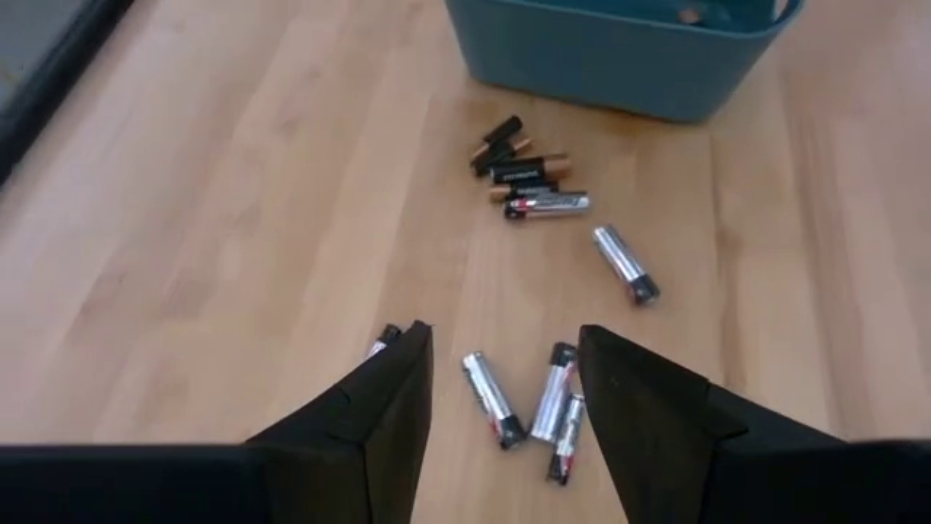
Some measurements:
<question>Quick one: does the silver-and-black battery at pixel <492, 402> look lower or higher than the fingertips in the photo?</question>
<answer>lower</answer>
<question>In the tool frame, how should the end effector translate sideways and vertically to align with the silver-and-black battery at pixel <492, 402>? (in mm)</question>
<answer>right by 1 millimeter, down by 86 millimeters</answer>
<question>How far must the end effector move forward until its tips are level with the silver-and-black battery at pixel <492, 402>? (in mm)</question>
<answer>98 millimeters</answer>
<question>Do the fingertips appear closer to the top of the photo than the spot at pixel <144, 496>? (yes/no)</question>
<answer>yes</answer>
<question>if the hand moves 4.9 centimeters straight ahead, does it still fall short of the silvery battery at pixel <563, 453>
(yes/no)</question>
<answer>yes</answer>
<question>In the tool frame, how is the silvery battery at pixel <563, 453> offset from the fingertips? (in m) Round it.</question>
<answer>right by 0.03 meters, down by 0.10 meters and forward by 0.08 meters</answer>
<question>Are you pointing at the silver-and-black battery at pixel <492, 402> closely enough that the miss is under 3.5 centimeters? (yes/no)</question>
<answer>no</answer>
